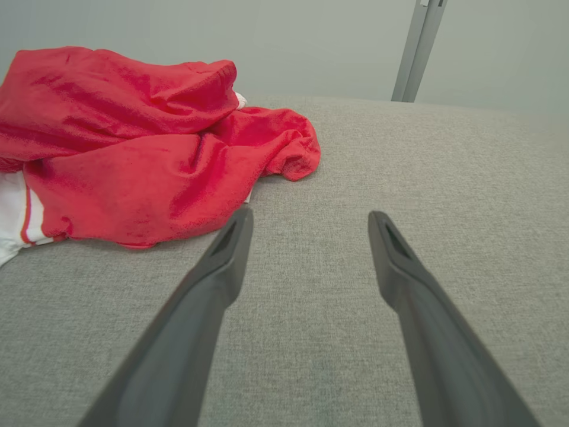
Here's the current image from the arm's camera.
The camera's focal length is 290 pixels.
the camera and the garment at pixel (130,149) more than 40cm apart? No
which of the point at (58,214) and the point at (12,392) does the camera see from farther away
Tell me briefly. The point at (58,214) is deeper.
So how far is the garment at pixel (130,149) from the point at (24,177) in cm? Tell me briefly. 9.1cm
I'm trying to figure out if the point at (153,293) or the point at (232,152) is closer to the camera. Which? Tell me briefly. the point at (153,293)
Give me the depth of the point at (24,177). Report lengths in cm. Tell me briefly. About 21.3cm.
